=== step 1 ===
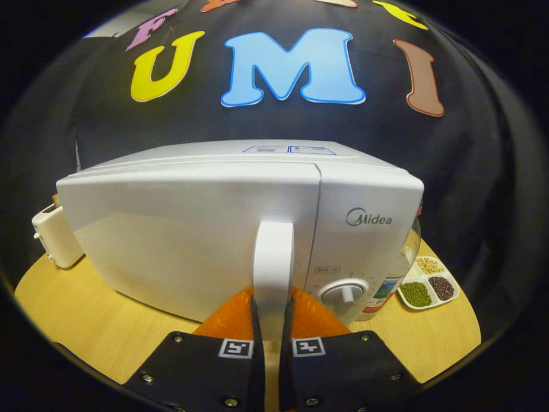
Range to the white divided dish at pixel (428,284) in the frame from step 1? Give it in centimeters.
24.5 centimetres
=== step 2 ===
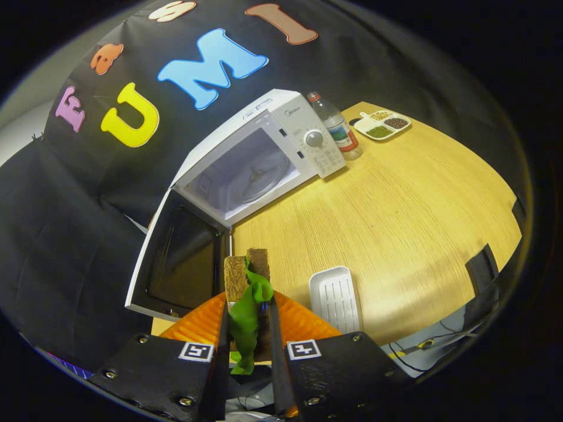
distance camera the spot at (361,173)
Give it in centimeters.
42.4 centimetres
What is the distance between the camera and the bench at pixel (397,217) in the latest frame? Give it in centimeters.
30.6 centimetres
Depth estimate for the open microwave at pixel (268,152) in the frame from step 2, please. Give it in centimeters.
64.0 centimetres
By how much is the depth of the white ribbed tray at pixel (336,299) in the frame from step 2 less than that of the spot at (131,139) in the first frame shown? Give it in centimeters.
23.3 centimetres
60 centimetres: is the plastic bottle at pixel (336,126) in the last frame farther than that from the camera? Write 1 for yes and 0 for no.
0
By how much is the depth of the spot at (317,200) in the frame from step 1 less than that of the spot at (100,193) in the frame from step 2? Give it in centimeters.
65.7 centimetres
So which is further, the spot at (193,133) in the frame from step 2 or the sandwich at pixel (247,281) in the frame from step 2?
The spot at (193,133) in the frame from step 2
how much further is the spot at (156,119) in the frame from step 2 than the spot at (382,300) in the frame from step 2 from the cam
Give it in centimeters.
35.8 centimetres
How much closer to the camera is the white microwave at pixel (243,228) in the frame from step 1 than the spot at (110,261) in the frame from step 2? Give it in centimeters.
57.4 centimetres
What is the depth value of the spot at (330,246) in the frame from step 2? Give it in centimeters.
35.7 centimetres
